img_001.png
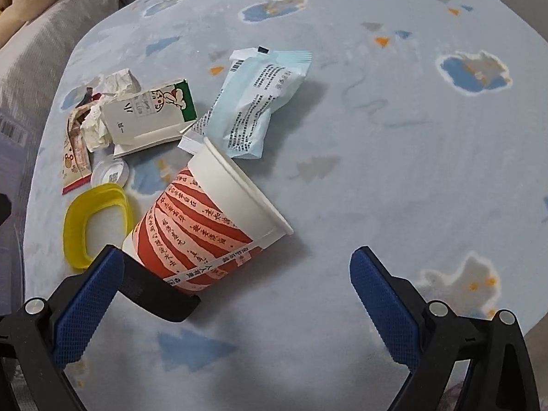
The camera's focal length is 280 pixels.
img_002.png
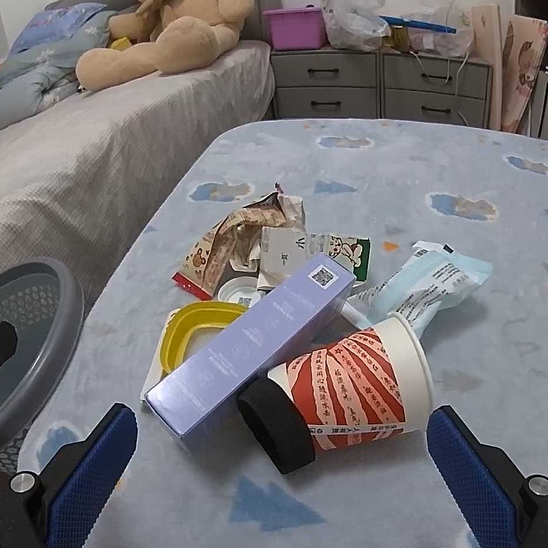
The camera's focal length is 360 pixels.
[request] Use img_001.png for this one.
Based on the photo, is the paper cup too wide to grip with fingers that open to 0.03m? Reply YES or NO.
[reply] YES.
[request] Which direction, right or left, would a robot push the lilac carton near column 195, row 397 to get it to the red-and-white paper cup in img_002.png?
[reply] Right.
